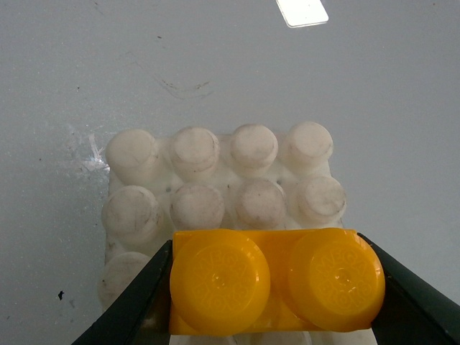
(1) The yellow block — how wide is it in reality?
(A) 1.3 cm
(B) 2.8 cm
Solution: B
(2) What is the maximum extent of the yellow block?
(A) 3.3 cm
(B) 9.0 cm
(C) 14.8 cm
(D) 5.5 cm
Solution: D
